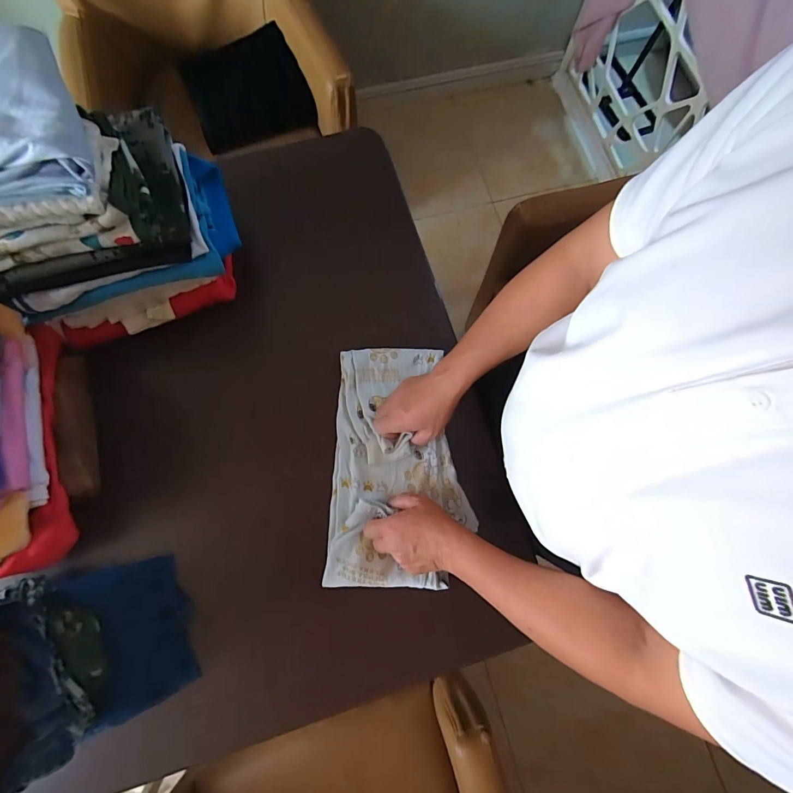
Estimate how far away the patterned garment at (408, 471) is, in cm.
62.8
